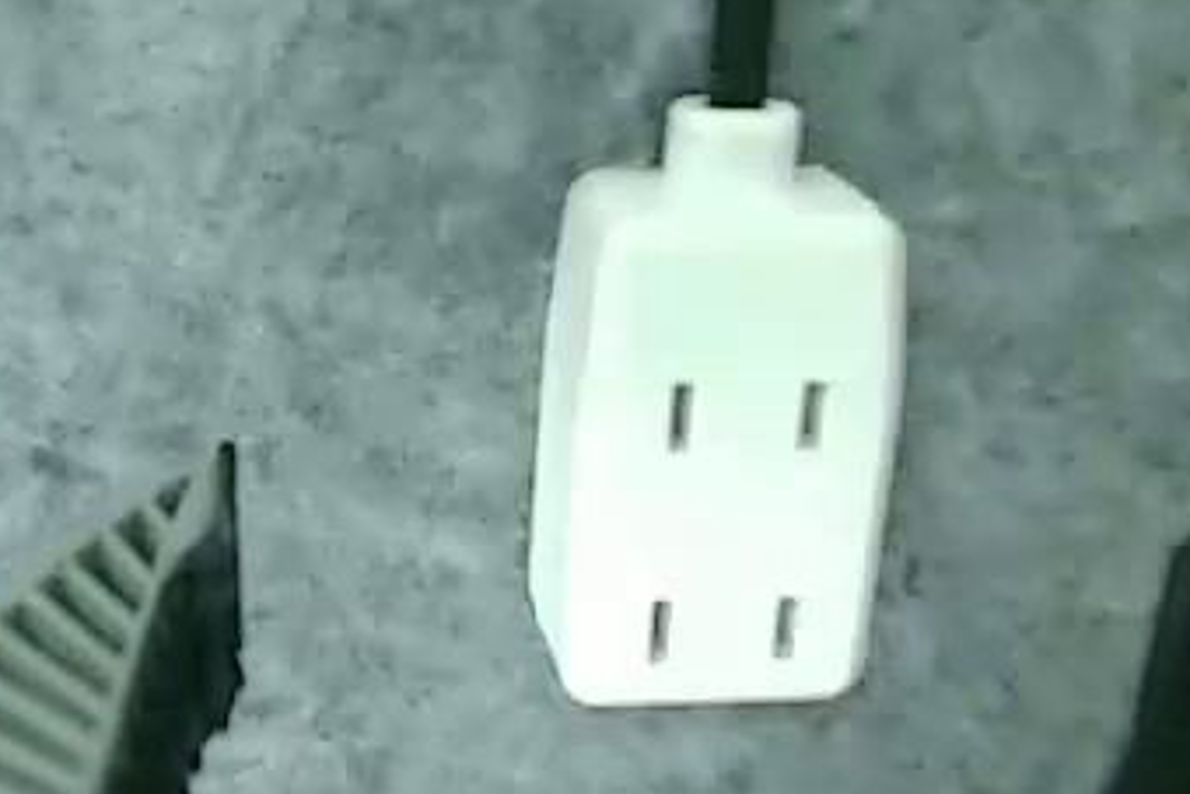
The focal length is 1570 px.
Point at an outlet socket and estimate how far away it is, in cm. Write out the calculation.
Pixel: (719, 438)
Endpoints: (700, 702), (741, 108)
Size in pixels = √((741 - 700)² + (702 - 108)²) = 595 px
Real size ≈ 5.6 cm
Distance = focal length × real size / size in pixels = 1570 × 5.6 / 595 = 14.8 cm
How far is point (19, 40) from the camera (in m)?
0.149
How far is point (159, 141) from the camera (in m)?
0.152
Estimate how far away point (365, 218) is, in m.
0.155
